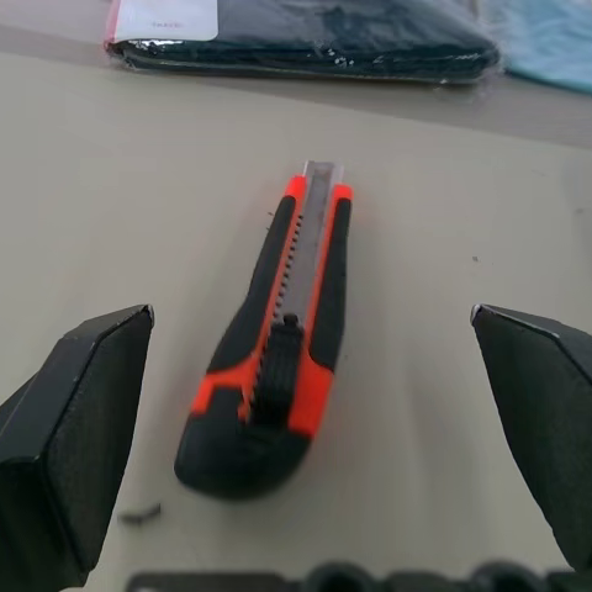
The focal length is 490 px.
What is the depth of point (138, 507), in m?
0.133
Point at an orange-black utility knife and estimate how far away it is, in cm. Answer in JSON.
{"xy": [254, 419], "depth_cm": 13.8}
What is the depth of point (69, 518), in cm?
6.3
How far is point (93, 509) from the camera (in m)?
0.069
